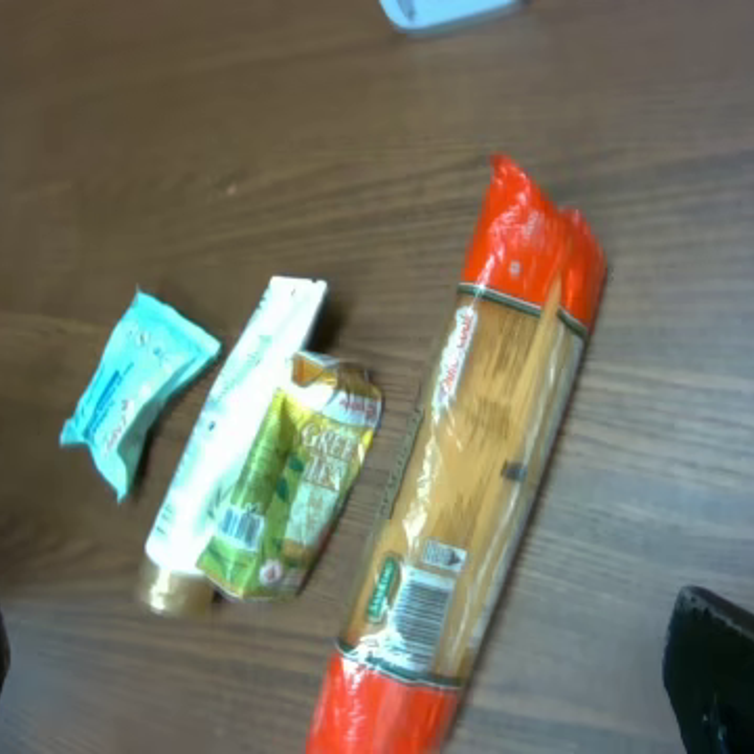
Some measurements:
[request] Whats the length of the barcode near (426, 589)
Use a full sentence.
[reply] In real life, the barcode near (426, 589) is about 4.4 cm long.
